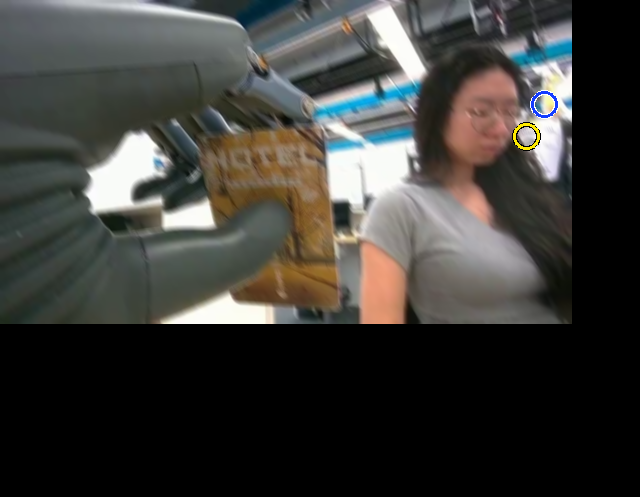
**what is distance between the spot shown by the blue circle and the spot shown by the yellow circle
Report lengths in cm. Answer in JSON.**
{"estimate_cm": 20}

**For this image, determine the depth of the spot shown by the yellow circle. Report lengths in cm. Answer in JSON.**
{"estimate_cm": 146}

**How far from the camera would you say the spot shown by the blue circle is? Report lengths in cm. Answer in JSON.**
{"estimate_cm": 148}

